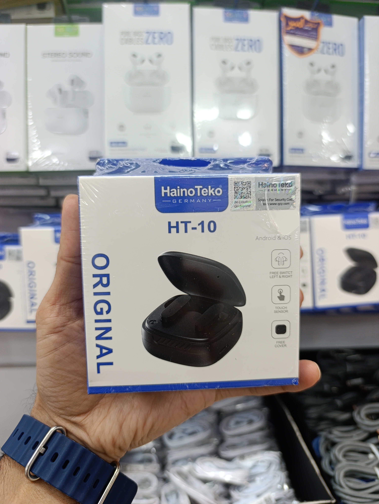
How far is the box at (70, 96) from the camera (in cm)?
43.5
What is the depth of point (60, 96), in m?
0.415
